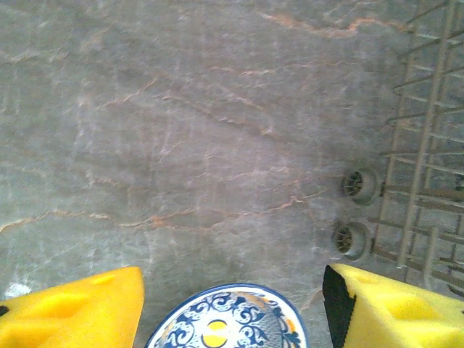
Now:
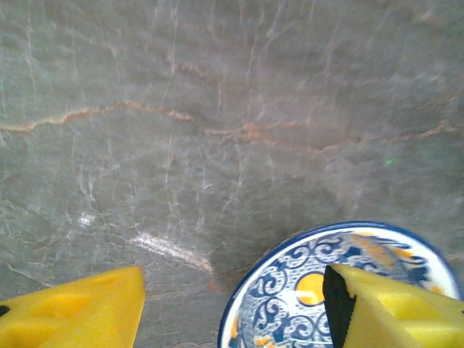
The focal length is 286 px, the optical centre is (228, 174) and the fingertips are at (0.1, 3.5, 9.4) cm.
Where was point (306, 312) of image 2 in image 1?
out of view
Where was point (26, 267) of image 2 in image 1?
out of view
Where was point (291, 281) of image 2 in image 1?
[198, 331]
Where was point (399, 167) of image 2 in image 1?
[269, 232]
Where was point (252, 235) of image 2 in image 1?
[165, 299]
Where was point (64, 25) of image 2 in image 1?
[1, 160]
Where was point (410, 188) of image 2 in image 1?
[279, 245]
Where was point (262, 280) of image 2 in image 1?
[174, 334]
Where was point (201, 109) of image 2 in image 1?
[116, 209]
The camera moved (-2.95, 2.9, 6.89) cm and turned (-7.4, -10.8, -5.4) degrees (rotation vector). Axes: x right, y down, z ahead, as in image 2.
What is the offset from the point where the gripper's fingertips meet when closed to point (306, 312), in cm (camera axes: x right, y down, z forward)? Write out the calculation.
In image 1: out of view, so can't triangulate
Depth by eye: about 18.3 cm
Right of the camera = (x - centre x) * depth / focal length = (306 - 228) * 18.3 / 286 = 5.0 cm
Down from the camera = (y - centre y) * depth / focal length = (312 - 174) * 18.3 / 286 = 8.8 cm
From the fingertips = (right, down, depth) - fingertips = (5.0, 8.8, 18.3) - (0.1, 3.5, 9.4) = (4.9, 5.3, 8.9) cm
If I closed now, would that point be between the fingertips? no
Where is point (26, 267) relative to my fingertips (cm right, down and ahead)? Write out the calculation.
In image 1: out of view, so can't triangulate
Depth by eye: about 17.0 cm
Right of the camera: about -12.2 cm
Down from the camera: about 5.6 cm
From the fingertips = (right, down, depth) - fingertips = (-12.2, 5.6, 17.0) - (0.1, 3.5, 9.4) = (-12.3, 2.1, 7.6) cm
If I closed now, would that point be between the fingertips? no
